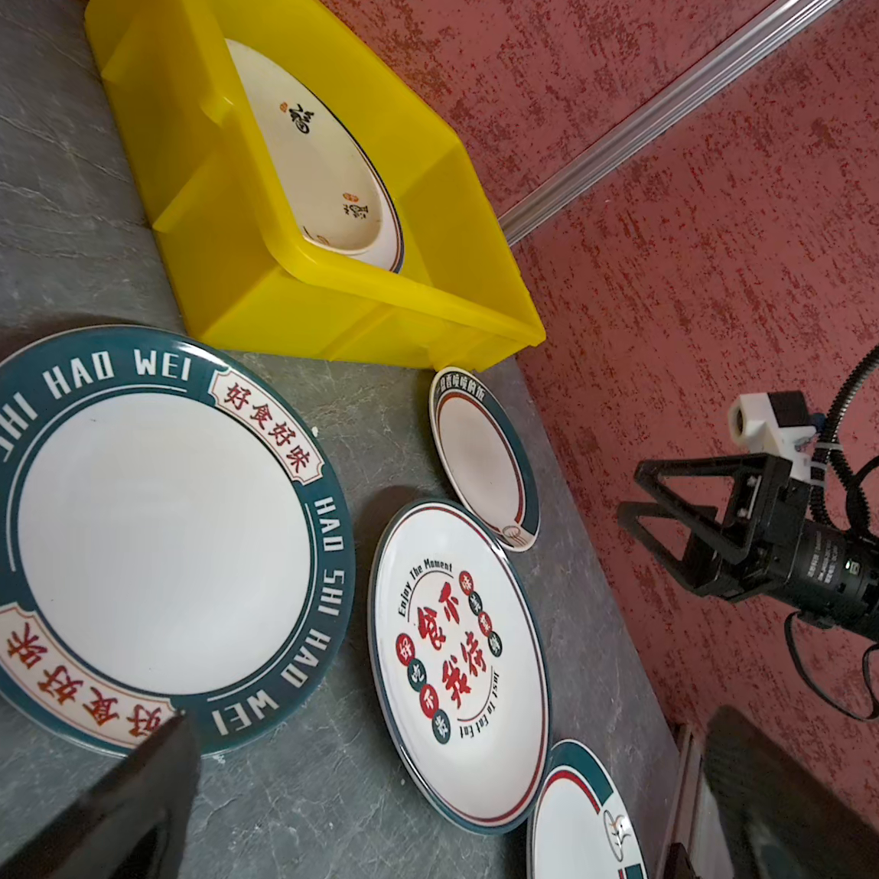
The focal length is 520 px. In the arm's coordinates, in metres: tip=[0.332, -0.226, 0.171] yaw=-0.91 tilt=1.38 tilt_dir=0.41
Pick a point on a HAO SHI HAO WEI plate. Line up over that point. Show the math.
HAO SHI HAO WEI plate: pixel (139, 519)
Where the gripper would land: (57, 849)
Gap right in the image: about -0.024 m, after correcting for the viewing angle (in raw pixels, the point is right of the landing spot)
Gap up in the image: about 0.106 m
Image right, in the arm's axes = (cos(yaw), sin(yaw)) = (cos(-0.91), sin(-0.91)) = (0.614, -0.790)
Image up, in the arm's axes = (-sin(yaw), cos(yaw)) = (0.790, 0.614)
Move = gap right * image right + gap up * image up = -0.024 * (0.614, -0.790) + 0.106 * (0.790, 0.614) = (0.069, 0.084) m
New position = tip + move = (0.332, -0.226) + (0.069, 0.084) = (0.401, -0.142) m
Distance to move = sqrt(0.069^2 + 0.084^2) = 0.109 m
Already lined up (within 0.02 m)? 0.109 >= 0.02, so no
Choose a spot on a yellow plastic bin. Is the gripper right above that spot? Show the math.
Yellow plastic bin: pixel (271, 293)
Where the gripper would land: (57, 849)
Gap right in the image: about -0.031 m, after correcting for the viewing angle (in raw pixels, the point is right of the landing spot)
Gap up in the image: about 0.209 m
Image right, in the arm's axes = (cos(yaw), sin(yaw)) = (cos(-0.91), sin(-0.91)) = (0.614, -0.790)
Image up, in the arm's axes = (-sin(yaw), cos(yaw)) = (0.790, 0.614)
Move = gap right * image right + gap up * image up = -0.031 * (0.614, -0.790) + 0.209 * (0.790, 0.614) = (0.146, 0.153) m
New position = tip + move = (0.332, -0.226) + (0.146, 0.153) = (0.478, -0.073) m
Distance to move = sqrt(0.146^2 + 0.153^2) = 0.211 m
Lined up (within 0.02 m)? 0.211 >= 0.02, so no
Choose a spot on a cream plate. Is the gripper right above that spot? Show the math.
Cream plate: pixel (588, 870)
Where the gripper would land: (57, 849)
Gap right in the image: about 0.369 m
Gap up in the image: about 0.031 m, after correcting for the viewing angle (in raw pixels, the point is below the landing spot)
Image right, in the arm's axes = (cos(yaw), sin(yaw)) = (cos(-0.91), sin(-0.91)) = (0.614, -0.790)
Image up, in the arm's axes = (-sin(yaw), cos(yaw)) = (0.790, 0.614)
Move = gap right * image right + gap up * image up = 0.369 * (0.614, -0.790) + 0.031 * (0.790, 0.614) = (0.251, -0.272) m
New position = tip + move = (0.332, -0.226) + (0.251, -0.272) = (0.583, -0.498) m
Distance to move = sqrt(0.251^2 + (-0.272)^2) = 0.370 m
Lined up (within 0.02 m)? 0.370 >= 0.02, so no
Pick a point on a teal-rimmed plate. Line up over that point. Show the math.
Teal-rimmed plate: pixel (481, 453)
Where the gripper would land: (57, 849)
Gap right in the image: about 0.232 m
Gap up in the image: about 0.334 m
Image right, in the arm's axes = (cos(yaw), sin(yaw)) = (cos(-0.91), sin(-0.91)) = (0.614, -0.790)
Image up, in the arm's axes = (-sin(yaw), cos(yaw)) = (0.790, 0.614)
Move = gap right * image right + gap up * image up = 0.232 * (0.614, -0.790) + 0.334 * (0.790, 0.614) = (0.406, 0.022) m
New position = tip + move = (0.332, -0.226) + (0.406, 0.022) = (0.738, -0.204) m
Distance to move = sqrt(0.406^2 + 0.022^2) = 0.407 m
Already lined up (within 0.02 m)? 0.407 >= 0.02, so no
